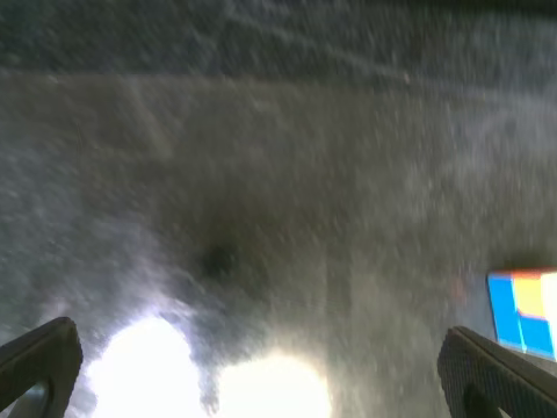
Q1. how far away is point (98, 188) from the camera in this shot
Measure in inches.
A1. 10.1

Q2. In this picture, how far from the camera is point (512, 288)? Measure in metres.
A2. 0.272

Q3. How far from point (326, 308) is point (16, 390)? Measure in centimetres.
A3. 22.0

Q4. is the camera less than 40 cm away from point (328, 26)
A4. Yep

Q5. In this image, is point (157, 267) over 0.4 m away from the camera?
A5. Nope

